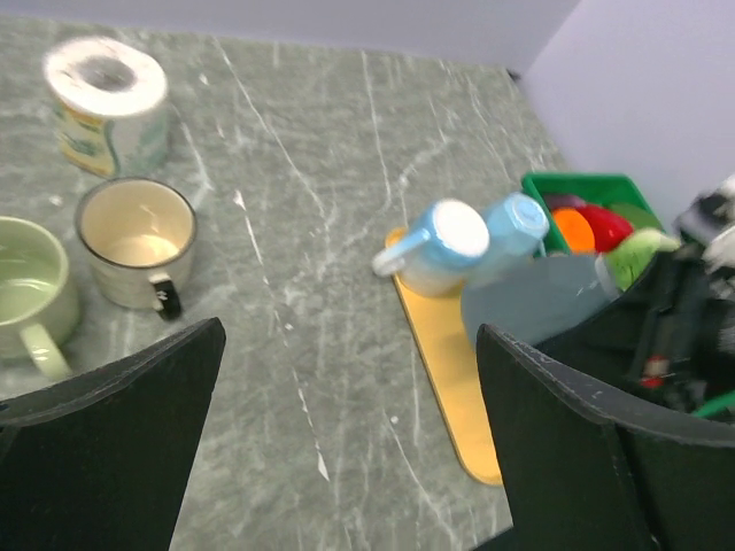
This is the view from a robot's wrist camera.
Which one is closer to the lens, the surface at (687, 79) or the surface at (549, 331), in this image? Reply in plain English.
The surface at (549, 331) sits closer.
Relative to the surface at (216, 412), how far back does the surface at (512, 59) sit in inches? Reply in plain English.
Roughly 18.9 inches.
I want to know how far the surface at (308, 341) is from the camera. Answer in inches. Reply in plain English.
Roughly 18.1 inches from the viewpoint.
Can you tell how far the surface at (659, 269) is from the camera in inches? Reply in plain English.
The surface at (659, 269) sits about 12.0 inches away.
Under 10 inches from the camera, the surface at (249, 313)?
No.
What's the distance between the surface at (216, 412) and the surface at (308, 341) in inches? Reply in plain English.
They're about 4.4 inches apart.
